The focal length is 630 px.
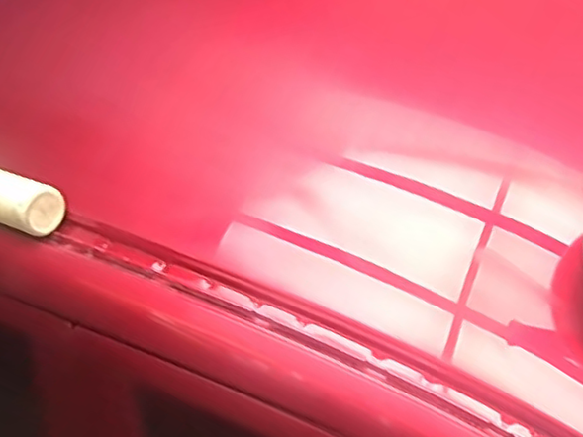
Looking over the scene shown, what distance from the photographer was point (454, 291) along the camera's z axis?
4.290ft

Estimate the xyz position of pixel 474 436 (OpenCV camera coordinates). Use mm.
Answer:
(160, 191, 527)

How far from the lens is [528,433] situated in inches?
20.35

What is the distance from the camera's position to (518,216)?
1428 millimetres

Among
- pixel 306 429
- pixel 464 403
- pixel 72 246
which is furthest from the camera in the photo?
pixel 72 246

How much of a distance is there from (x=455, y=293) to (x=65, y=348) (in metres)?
0.84

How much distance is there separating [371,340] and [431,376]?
0.07 metres

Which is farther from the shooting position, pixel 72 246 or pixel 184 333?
pixel 72 246

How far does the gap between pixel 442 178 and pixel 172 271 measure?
36.24 inches

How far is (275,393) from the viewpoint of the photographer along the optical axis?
2.038 feet

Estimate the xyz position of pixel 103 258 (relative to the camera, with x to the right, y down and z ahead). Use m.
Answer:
(-0.195, 0.044, 0.695)

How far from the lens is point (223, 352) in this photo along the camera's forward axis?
633mm

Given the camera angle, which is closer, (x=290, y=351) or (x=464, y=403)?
(x=464, y=403)

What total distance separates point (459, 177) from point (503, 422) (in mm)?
996

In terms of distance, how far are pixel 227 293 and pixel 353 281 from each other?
27.30 inches

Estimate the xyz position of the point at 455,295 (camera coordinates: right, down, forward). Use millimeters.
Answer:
(349, 163, 1303)

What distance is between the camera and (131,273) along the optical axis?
670 millimetres

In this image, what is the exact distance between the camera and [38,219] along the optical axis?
69.9cm

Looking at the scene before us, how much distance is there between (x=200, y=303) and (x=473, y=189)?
3.218 ft

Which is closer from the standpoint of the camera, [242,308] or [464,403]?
[464,403]

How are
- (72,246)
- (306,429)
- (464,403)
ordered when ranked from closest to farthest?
(464,403)
(306,429)
(72,246)

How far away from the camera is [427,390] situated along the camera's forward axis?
55.0 cm

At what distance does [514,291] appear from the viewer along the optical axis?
4.329 ft
